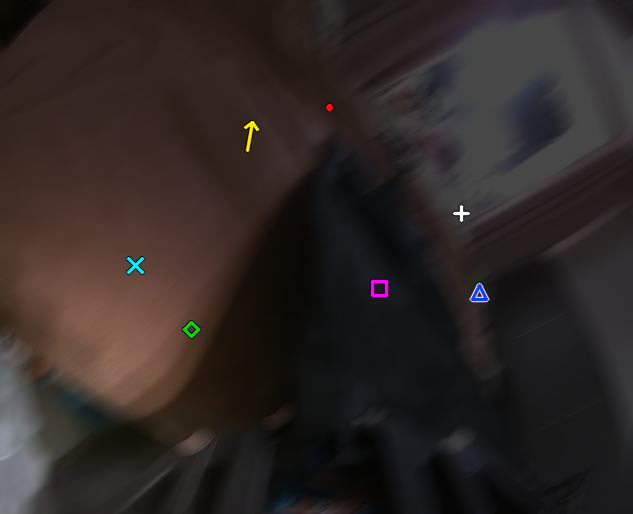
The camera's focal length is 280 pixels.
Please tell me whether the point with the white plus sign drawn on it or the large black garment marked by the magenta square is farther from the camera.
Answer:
The point with the white plus sign drawn on it.
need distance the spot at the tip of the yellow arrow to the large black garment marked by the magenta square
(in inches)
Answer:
10.5 inches.
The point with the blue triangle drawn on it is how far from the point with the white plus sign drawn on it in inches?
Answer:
23.5 inches.
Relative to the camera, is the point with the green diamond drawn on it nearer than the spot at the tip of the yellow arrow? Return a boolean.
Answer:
True
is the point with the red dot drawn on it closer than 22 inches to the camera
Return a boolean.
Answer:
False
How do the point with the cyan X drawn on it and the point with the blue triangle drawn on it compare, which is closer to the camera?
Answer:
The point with the cyan X drawn on it.
